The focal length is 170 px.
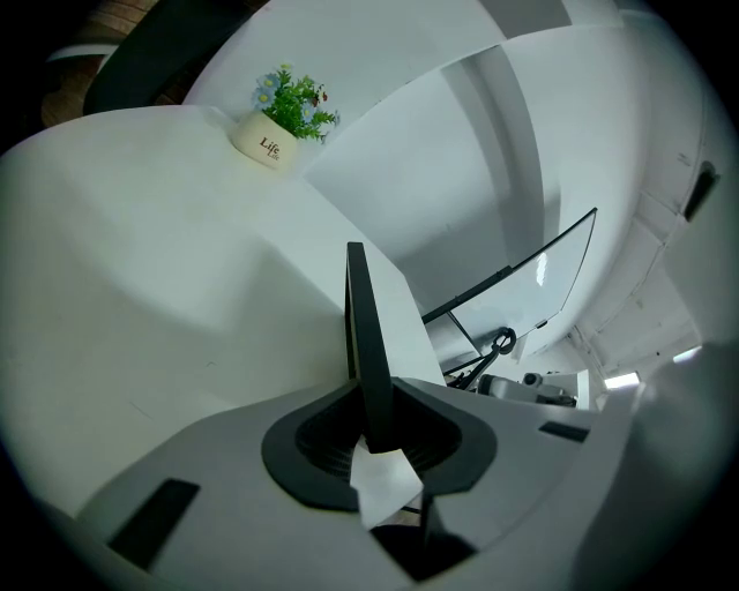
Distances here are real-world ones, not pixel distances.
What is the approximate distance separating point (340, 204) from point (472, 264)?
816 mm

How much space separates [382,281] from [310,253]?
0.789 ft

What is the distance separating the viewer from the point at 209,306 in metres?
0.10

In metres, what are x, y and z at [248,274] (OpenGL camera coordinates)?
(-0.114, 0.019, -0.141)

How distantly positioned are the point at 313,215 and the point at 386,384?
0.34 metres

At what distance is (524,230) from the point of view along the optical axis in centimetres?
79.7

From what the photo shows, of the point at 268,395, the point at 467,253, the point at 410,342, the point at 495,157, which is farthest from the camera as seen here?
the point at 467,253

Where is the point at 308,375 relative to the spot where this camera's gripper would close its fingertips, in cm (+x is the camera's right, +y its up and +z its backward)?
(-6.3, -1.7, -2.9)

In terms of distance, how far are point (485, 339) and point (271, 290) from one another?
135.1cm

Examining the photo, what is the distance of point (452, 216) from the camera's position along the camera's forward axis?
0.72 metres

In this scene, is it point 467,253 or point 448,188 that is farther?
point 467,253

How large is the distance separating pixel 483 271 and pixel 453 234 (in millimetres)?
412

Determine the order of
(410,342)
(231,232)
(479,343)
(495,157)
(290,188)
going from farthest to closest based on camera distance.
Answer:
(479,343) > (495,157) > (410,342) > (290,188) > (231,232)

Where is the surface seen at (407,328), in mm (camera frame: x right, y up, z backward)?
(85, -81, -409)

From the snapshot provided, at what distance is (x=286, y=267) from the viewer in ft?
0.62

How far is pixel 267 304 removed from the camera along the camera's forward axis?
0.14 metres

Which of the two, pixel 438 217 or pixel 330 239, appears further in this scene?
pixel 438 217

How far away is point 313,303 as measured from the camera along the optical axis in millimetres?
196

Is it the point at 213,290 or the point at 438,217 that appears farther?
the point at 438,217

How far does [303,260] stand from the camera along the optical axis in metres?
0.22

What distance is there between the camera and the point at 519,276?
0.63 metres

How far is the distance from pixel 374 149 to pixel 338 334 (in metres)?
0.62

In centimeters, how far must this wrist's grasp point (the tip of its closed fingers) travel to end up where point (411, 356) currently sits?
25.7

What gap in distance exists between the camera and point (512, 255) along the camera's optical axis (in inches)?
36.50

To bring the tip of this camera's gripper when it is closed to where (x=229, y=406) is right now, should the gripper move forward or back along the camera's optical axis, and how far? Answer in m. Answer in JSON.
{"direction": "back", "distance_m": 0.032}

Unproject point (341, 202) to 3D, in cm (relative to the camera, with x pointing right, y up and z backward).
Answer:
(-11.7, 35.5, -61.7)

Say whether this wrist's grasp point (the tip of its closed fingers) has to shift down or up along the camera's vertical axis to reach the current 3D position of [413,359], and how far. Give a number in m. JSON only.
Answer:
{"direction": "down", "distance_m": 0.081}
